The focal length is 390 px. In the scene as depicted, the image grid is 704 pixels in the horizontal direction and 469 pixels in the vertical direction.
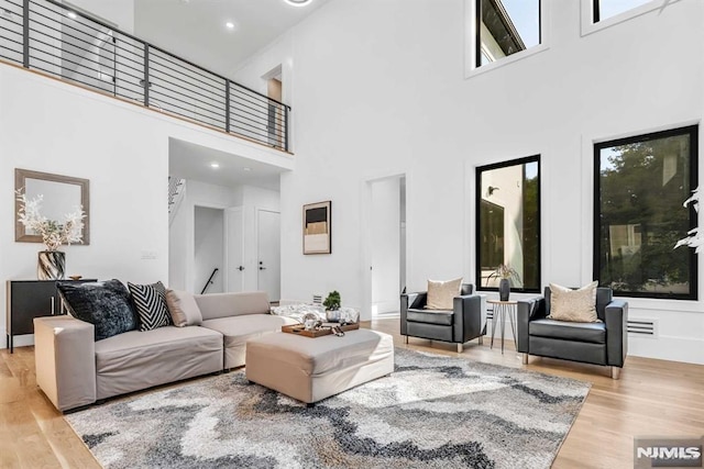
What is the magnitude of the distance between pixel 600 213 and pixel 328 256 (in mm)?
4137

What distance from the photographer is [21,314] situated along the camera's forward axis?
4066 mm

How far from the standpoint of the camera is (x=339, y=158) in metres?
6.77

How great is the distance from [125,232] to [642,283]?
6.17 m

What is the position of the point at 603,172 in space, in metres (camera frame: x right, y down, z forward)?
(2.73, -0.67, 4.23)

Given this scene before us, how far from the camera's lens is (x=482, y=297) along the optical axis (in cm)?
446

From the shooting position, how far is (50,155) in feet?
15.1

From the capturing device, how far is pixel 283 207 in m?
7.70

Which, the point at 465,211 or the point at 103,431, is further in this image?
the point at 465,211

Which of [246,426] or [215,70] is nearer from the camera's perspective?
[246,426]

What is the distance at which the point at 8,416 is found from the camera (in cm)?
239

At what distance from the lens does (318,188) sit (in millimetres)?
7082

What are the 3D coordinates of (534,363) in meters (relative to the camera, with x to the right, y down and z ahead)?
(1.72, 1.22, 3.68)

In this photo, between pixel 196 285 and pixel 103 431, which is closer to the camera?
pixel 103 431

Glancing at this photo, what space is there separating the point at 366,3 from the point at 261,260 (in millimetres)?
5659

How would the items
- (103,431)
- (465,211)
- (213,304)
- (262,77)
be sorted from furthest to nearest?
(262,77), (465,211), (213,304), (103,431)

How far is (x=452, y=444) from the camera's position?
2.04 m

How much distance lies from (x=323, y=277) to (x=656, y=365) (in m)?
4.72

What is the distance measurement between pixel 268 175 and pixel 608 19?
597cm

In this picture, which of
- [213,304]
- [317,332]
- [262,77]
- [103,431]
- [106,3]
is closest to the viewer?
[103,431]

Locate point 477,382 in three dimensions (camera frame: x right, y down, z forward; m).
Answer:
(0.98, 1.16, 3.04)

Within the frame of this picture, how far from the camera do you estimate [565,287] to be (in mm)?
4207

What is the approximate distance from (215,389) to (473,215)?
3.68 m
